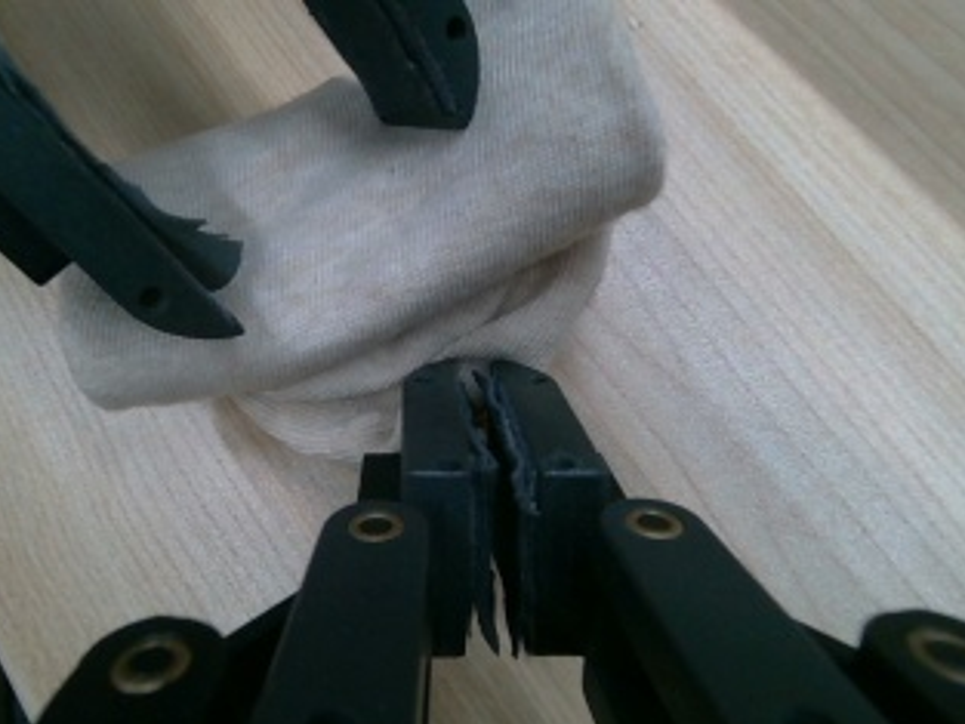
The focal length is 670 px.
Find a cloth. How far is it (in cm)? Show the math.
Position in the image: (423, 235)
Edges: (83, 387), (655, 119)
Size in the image = sqrt((655 - 83)^2 + (387 - 119)^2) = 632 px
Actual size: about 8.3 cm
Distance from the camera = focal length * actual size / size in the image = 670 * 8.3 / 632 = 8.8 cm
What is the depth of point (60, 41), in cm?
14.0
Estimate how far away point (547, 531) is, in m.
0.063
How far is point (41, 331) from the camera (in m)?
0.125
